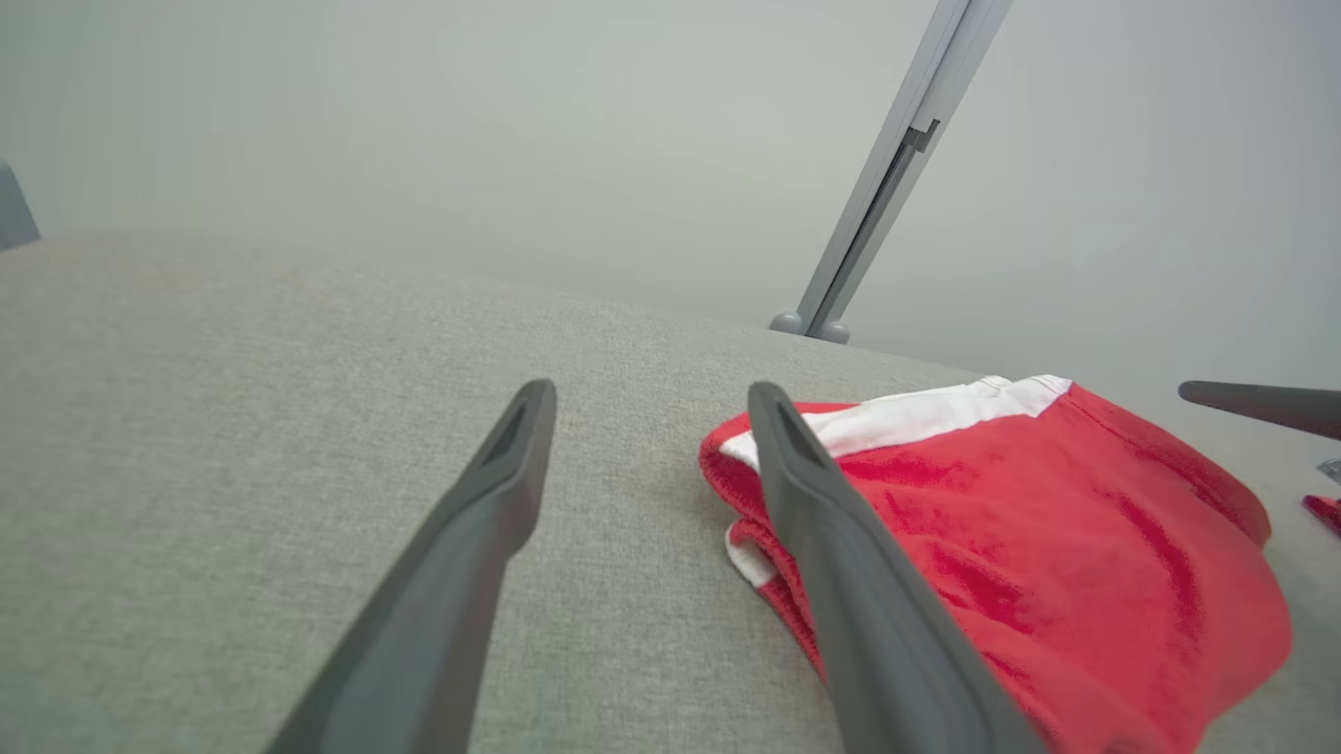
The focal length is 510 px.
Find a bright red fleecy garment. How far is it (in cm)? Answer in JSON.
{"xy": [1082, 598], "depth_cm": 20.3}
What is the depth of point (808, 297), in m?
0.677
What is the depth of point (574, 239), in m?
0.618
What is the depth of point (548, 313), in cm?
32.1
